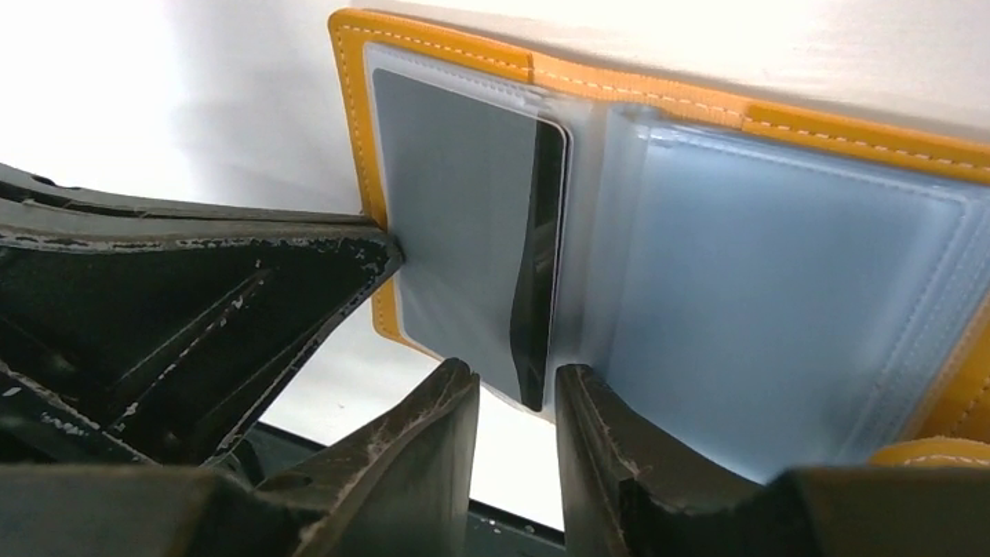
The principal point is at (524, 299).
1. Estimate the position of the dark credit card with respect to the gripper's fingertips: three numbers x, y, z in m, camera axes x forward, y left, z up.
(0.001, -0.007, 0.021)
